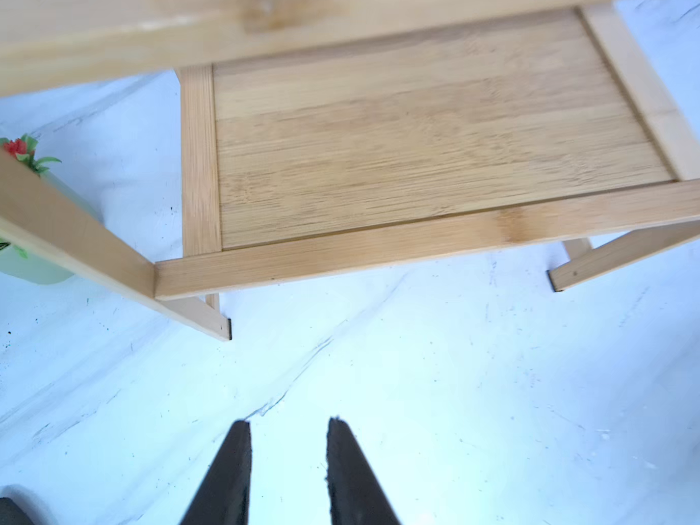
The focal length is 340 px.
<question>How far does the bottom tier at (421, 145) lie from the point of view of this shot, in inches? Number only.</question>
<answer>8.6</answer>
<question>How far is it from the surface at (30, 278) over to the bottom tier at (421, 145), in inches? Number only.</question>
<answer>15.4</answer>
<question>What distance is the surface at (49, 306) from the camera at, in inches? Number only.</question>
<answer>12.8</answer>
